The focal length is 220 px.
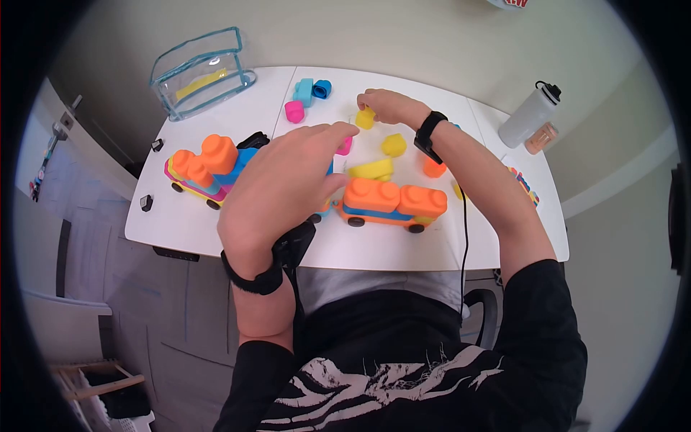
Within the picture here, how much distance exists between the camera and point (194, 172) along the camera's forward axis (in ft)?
0.913

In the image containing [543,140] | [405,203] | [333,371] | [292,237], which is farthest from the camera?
[543,140]

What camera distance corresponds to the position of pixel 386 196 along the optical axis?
1.133 feet

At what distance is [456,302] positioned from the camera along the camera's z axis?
46.9 cm

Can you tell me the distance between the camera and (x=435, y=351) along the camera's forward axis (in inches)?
11.94

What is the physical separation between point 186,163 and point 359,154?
0.357 meters

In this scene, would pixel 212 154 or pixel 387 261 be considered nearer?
pixel 212 154

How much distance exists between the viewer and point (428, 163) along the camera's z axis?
1.607ft

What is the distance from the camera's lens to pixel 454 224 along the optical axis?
0.464 m

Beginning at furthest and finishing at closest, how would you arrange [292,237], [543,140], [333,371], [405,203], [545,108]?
[543,140] > [545,108] > [405,203] > [333,371] > [292,237]

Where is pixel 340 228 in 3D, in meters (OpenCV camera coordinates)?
(-0.019, 0.017, 0.417)

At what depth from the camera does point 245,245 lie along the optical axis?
0.149 meters

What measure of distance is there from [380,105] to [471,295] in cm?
51.8

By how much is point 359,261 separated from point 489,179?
10.57 inches

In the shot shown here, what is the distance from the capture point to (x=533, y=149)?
59.6 cm

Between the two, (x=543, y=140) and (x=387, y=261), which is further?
(x=543, y=140)

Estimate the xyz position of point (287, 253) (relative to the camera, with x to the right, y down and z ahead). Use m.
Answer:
(-0.065, 0.035, 0.222)

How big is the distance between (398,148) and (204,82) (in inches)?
21.52

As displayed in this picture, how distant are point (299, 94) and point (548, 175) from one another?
92.1 centimetres

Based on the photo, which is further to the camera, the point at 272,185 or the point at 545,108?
the point at 545,108

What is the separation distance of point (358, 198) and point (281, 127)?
0.970 ft

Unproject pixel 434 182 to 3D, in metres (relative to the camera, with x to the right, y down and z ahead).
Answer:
(0.197, -0.087, 0.483)

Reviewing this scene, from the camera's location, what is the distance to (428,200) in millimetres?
351
